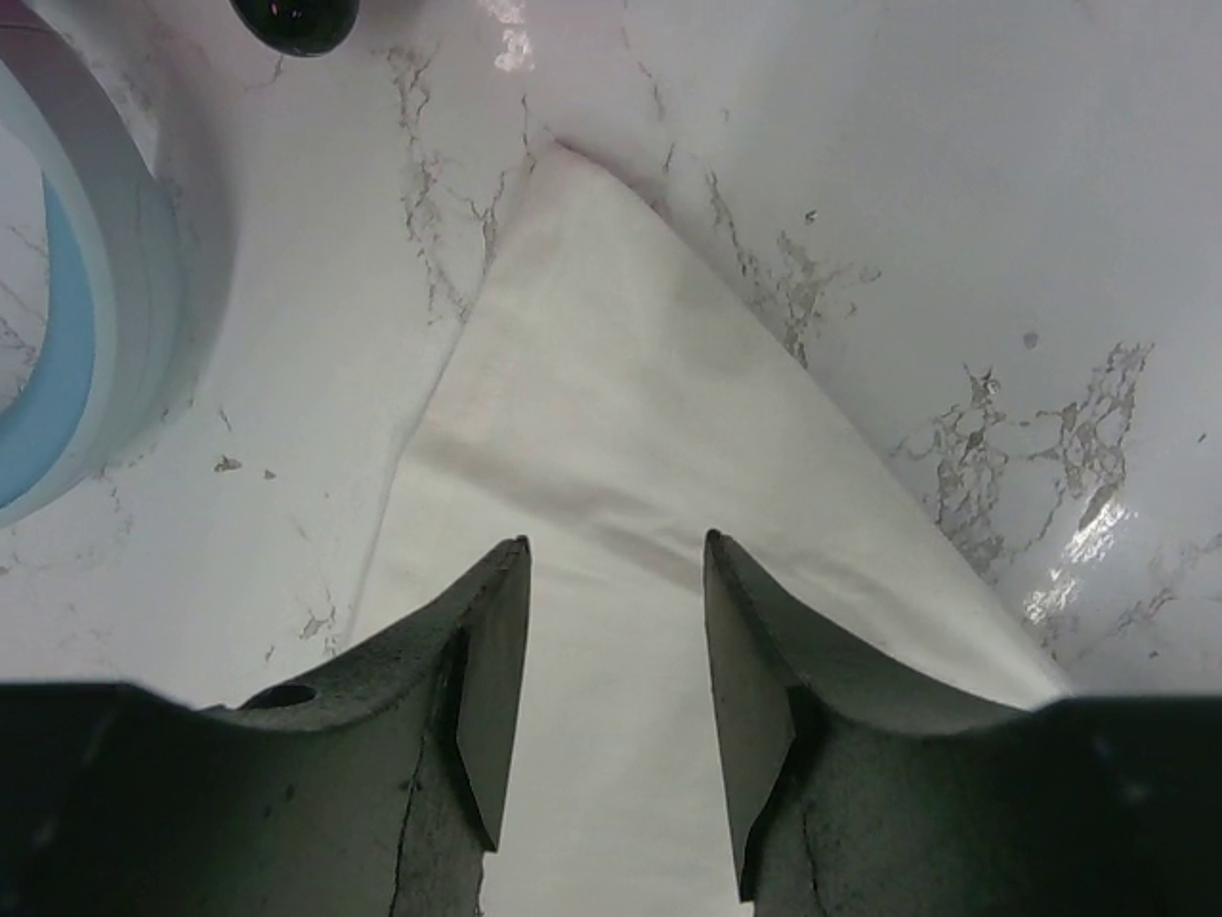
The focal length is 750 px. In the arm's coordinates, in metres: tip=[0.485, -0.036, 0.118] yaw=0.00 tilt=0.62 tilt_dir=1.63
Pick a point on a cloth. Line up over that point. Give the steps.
Cloth: pixel (617, 415)
Going straight down, the gripper lands at: (631, 437)
Offset right in the picture ≈ -0.005 m
Offset up in the picture ≈ 0.007 m
Picture right, in the arm's axes = (cos(yaw), sin(yaw)) = (cos(0.00), sin(0.00)) = (1.000, 0.000)
Picture up, in the arm's axes = (-sin(yaw), cos(yaw)) = (0.000, 1.000)
Move = offset right × picture right + offset up × picture up = -0.005 × (1.000, 0.000) + 0.007 × (0.000, 1.000) = (-0.005, 0.007) m
Target = tip + move = (0.485, -0.036) + (-0.005, 0.007) = (0.480, -0.029) m
Distance to move = √((-0.005)² + 0.007²) = 0.009 m
Lined up already (within 0.02 m)? 0.009 < 0.02, so yes
